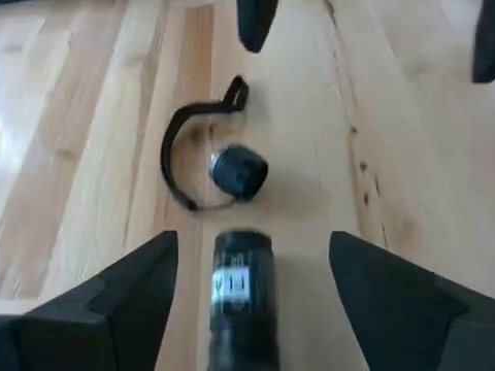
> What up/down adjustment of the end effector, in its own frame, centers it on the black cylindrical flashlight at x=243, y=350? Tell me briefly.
Just 4.5 centimeters down.
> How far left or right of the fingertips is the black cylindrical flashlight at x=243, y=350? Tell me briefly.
I'd say 0.2 centimeters to the left.
